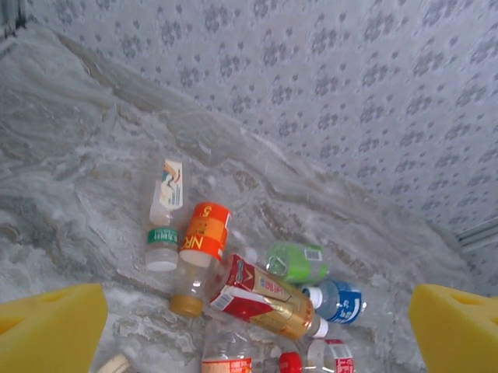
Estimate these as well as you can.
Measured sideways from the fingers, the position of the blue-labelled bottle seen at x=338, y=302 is 12.4 centimetres to the right.
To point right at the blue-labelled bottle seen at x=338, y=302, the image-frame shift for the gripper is down.
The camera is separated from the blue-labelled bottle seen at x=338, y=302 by 45.9 centimetres.
